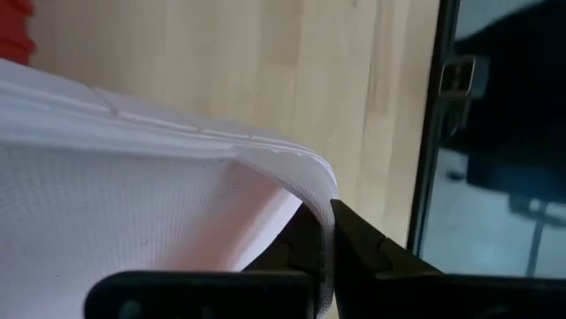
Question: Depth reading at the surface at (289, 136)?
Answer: 341mm.

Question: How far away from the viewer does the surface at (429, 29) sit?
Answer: 386mm.

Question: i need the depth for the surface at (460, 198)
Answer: 436mm.

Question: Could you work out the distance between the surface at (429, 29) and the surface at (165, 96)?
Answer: 351mm.

